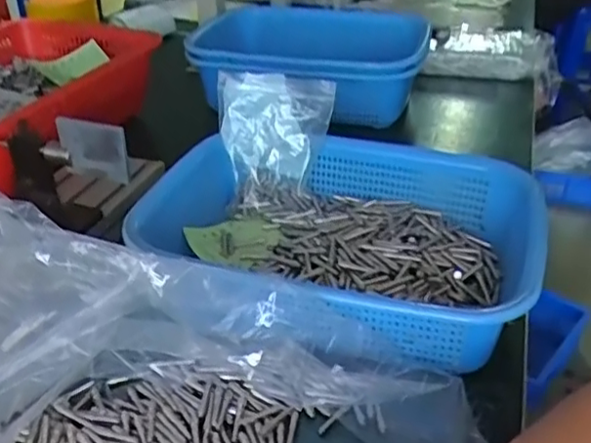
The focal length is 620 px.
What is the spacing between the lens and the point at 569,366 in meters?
1.426

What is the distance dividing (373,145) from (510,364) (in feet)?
0.737

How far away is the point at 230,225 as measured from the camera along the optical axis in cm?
56.6

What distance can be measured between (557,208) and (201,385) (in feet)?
6.328

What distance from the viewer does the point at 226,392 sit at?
39.7 centimetres

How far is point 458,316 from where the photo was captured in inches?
14.00

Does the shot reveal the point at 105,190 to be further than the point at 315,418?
Yes

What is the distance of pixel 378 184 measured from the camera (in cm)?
56.9

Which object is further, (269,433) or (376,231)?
(376,231)

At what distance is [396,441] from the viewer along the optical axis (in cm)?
36.6

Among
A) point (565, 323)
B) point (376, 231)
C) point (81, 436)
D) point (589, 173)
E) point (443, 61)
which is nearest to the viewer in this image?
point (81, 436)

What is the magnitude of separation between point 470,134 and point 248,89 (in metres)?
0.361

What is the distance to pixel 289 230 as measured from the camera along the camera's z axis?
0.546 metres

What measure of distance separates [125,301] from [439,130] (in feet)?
1.809

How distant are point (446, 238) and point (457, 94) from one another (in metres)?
0.487

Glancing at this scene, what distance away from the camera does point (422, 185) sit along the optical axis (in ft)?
1.807

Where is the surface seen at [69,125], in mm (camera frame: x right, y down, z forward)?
(-187, -80, 512)

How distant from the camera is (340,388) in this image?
0.398 m

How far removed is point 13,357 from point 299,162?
0.298 m

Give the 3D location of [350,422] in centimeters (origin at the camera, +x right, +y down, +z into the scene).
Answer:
(3.4, 12.4, 38.0)

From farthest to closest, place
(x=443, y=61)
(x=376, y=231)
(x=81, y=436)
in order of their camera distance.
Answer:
(x=443, y=61), (x=376, y=231), (x=81, y=436)

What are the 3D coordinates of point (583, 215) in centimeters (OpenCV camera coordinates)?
(93.8, -2.1, 201.8)

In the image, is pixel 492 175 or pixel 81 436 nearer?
pixel 81 436
